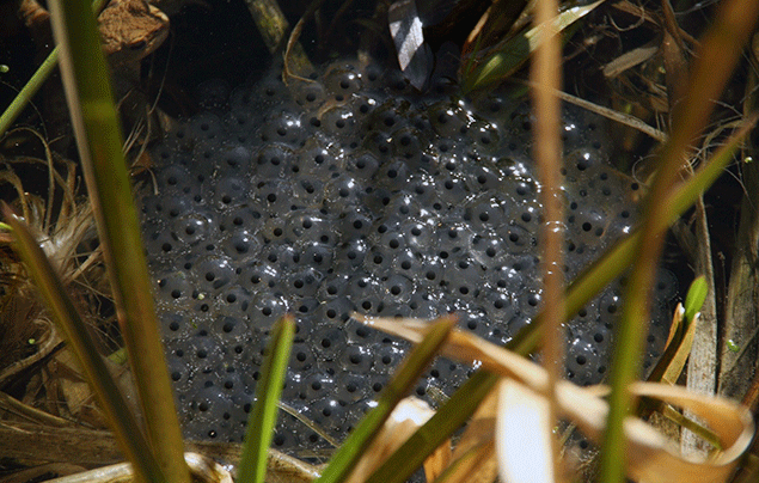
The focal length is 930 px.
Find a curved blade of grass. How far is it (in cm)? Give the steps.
Pixel: (680, 335)
Edges: (662, 381), (704, 276)
Size in pixels = √((704 − 662)² + (381 − 276)²) = 113 px
True size ≈ 3.6 cm
Depth = focal length × true size ÷ size in pixels = 930 × 3.6 ÷ 113 = 29.6 cm
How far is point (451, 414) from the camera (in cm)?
22.7
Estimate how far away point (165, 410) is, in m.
0.220
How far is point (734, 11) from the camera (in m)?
0.163
